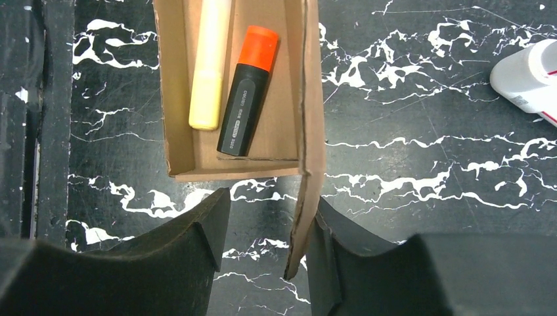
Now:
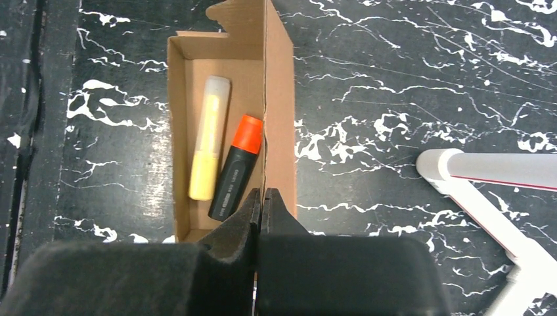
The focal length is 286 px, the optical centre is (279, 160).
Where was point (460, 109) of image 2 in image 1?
[542, 7]
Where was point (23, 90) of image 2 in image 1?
[27, 39]
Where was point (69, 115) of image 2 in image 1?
[74, 61]
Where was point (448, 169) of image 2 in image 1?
[544, 66]
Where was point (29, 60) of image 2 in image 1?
[30, 7]
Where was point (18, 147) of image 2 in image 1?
[26, 102]
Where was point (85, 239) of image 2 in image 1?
[101, 199]
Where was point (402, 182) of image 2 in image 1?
[472, 106]
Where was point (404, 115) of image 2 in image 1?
[466, 22]
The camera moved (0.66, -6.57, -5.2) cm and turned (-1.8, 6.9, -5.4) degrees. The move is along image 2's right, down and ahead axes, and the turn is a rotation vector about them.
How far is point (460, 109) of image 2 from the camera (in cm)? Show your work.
Same point in image 1: (542, 7)
Lens distortion: small
Corrected for the turn = (542, 7) rotated by (1.8, -6.9, 5.4) degrees = (500, 33)
Parallax in y = 33 − 109 = -76 px
Pixels from centre = 33 − 160 = -127 px
Depth = (focal length × move down − pixels from centre × move ahead) ÷ parallax = (286 × (-6.57) − (-127) × (-5.2)) ÷ (-76) = (-1879.02 − 660.4) ÷ (-76) = -2539.42 ÷ (-76) = 33.4 cm
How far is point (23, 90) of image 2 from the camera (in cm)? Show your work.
Same point in image 1: (27, 39)
Lens distortion: small
Corrected for the turn = (27, 39) rotated by (1.8, -6.9, 5.4) degrees = (-31, -16)
Parallax in y = -16 − 90 = -106 px
Pixels from centre = -16 − 160 = -176 px
Depth = (focal length × move down − pixels from centre × move ahead) ÷ parallax = (286 × (-6.57) − (-176) × (-5.2)) ÷ (-106) = (-1879.02 − 915.2) ÷ (-106) = -2794.22 ÷ (-106) = 26.4 cm
